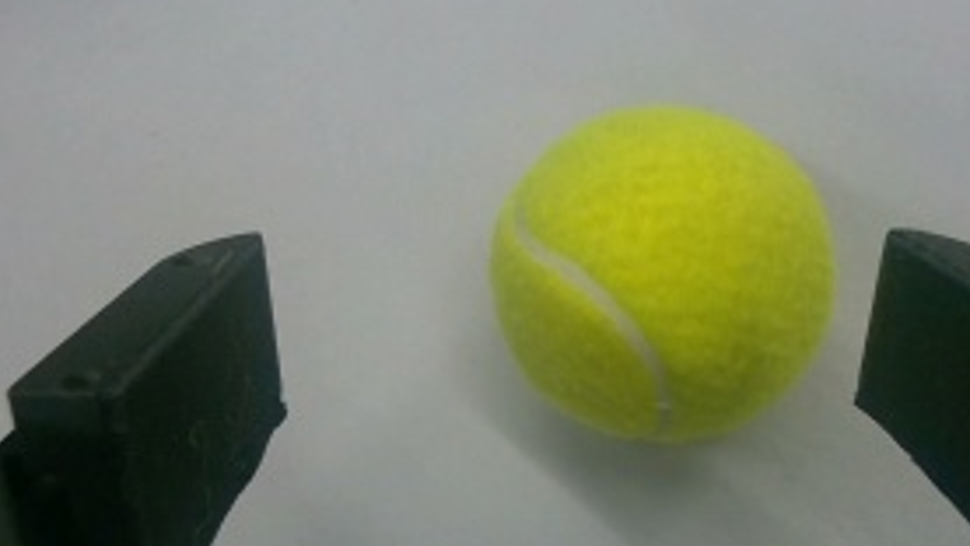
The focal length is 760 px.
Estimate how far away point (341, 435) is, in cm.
18.9
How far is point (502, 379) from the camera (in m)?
0.19
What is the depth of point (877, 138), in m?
0.19
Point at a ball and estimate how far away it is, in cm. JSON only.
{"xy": [660, 271], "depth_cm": 12.1}
